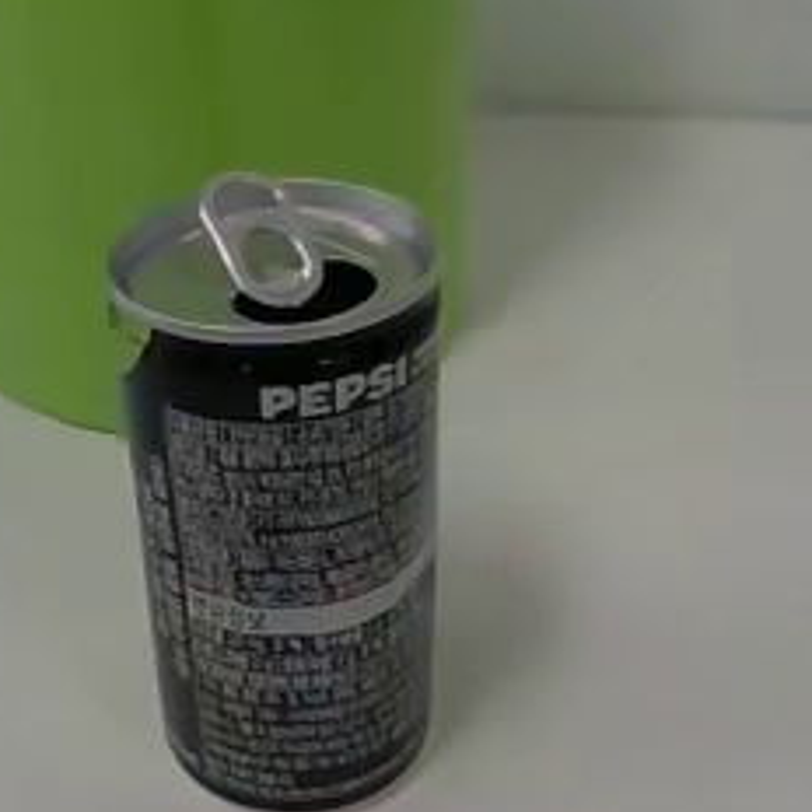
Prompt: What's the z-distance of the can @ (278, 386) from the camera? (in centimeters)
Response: I'd estimate 19.7 centimeters.

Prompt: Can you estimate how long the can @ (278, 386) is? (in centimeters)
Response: It's 11.0 centimeters long.

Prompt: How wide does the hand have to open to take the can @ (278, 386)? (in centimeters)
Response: Roughly 4.8 centimeters.

